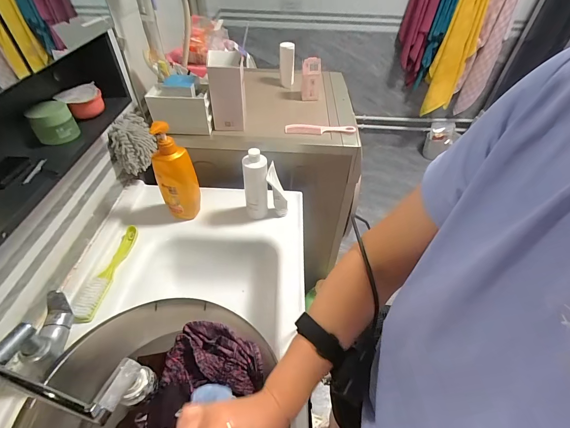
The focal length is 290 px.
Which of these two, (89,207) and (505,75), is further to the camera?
(505,75)

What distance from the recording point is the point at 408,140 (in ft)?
7.86

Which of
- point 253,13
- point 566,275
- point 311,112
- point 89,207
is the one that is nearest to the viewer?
point 566,275

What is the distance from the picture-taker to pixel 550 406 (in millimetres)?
166

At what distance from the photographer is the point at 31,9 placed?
165.8 cm

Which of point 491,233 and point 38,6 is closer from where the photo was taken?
point 491,233

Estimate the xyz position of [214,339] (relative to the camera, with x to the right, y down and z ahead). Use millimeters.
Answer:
(-139, 249, 570)

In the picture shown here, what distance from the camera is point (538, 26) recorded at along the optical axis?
1873 mm

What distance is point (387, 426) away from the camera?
0.31 metres

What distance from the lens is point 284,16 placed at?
1632mm

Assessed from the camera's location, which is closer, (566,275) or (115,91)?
(566,275)

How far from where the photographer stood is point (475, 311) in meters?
0.22

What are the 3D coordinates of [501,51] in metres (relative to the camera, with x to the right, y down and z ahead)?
(1.459, -1.094, 1.940)

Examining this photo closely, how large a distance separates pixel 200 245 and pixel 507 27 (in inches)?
92.74

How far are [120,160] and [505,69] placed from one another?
2506 millimetres

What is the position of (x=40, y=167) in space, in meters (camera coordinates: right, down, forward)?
(-0.387, -0.074, 0.455)

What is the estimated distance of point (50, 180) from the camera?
0.43 m

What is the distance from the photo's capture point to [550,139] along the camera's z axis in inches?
7.61

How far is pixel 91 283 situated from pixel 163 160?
300mm

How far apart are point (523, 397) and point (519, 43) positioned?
8.479ft

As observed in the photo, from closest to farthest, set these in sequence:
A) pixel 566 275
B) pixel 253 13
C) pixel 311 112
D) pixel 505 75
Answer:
pixel 566 275, pixel 311 112, pixel 253 13, pixel 505 75

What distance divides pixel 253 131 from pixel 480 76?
2.00 meters

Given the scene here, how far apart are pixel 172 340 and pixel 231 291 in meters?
0.22
